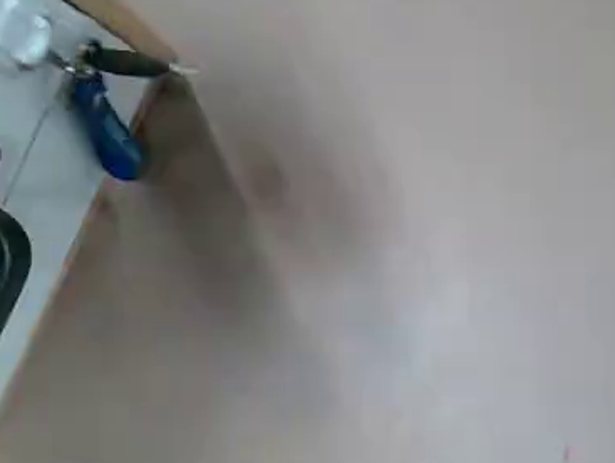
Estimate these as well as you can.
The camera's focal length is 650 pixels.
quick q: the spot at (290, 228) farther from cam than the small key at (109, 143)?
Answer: yep
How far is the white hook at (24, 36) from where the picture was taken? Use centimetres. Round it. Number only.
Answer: 22
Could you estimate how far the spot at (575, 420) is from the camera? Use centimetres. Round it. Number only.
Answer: 37
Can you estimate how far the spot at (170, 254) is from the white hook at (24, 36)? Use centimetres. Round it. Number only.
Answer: 18
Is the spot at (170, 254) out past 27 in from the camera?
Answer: nope
